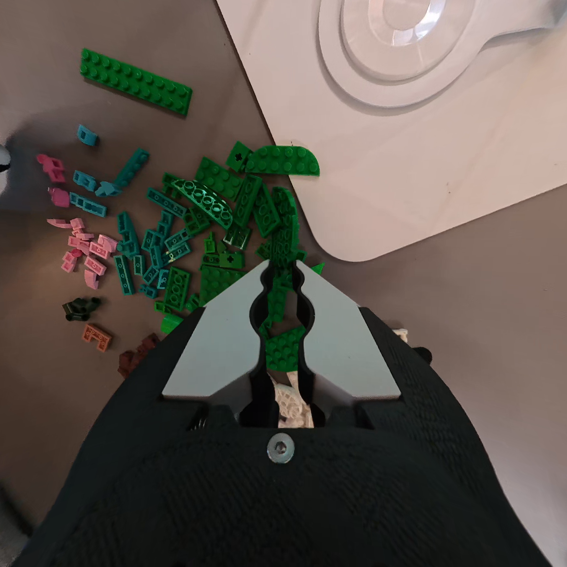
### From this vantage point, how far off is the green plate at <283, 227> (centimetres)?
14.7 cm

### From this vantage point, how far off is the point at <432, 334> (centimetres)?
16.0 cm

### From this vantage point, how far off is the point at <165, 64> (centimetres)?
15.4 cm

### From this vantage point, how far off is the point at <49, 259> (centimetres)?
20.4 cm

### From this vantage point, how far off is the point at <500, 195> (centimetres)?
13.3 cm

### From this vantage point, how far off is the point at <49, 55> (centimetres)?
16.6 cm

### What depth does the camera see the point at <103, 87> at (centimetres)?
16.4 cm

